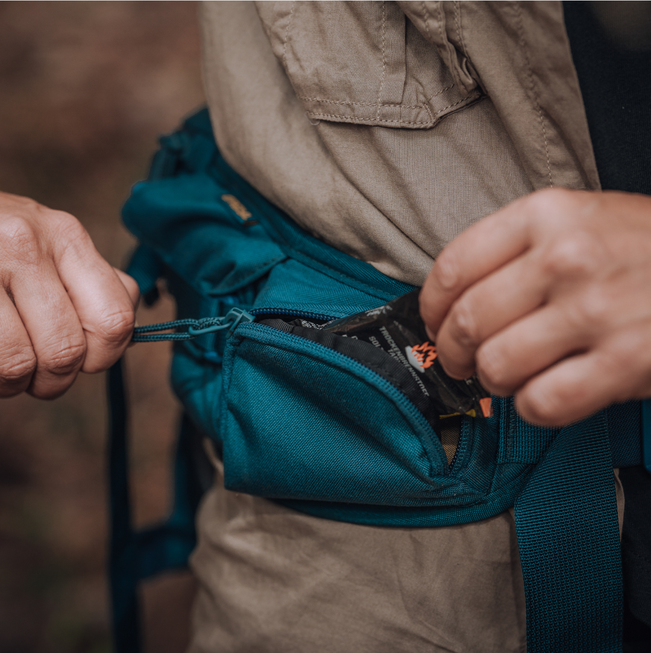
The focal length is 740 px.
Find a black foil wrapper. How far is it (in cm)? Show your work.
Location: (398, 356)
Opposite edges: (263, 319), (490, 409)
Size in pixels = √((490 − 263)² + (409 − 319)²) = 244 px
Real size ≈ 12.3 cm
Distance from the camera = focal length × real size / size in pixels = 740 × 12.3 / 244 = 37.3 cm
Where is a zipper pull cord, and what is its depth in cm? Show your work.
Location: (191, 328)
Opposite edges: (131, 337), (254, 317)
Size in pixels = √((254 − 131)² + (337 − 317)²) = 125 px
Real size ≈ 7.1 cm
Distance from the camera = focal length × real size / size in pixels = 740 × 7.1 / 125 = 42.0 cm
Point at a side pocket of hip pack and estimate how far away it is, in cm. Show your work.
Location: (325, 428)
Opposite edges: (223, 379), (475, 500)
Size in pixels = √((475 − 223)² + (500 − 379)²) = 280 px
Real size ≈ 14.6 cm
Distance from the camera = focal length × real size / size in pixels = 740 × 14.6 / 280 = 38.6 cm
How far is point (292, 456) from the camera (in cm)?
38.9
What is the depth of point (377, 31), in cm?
38.3
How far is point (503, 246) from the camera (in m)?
0.297
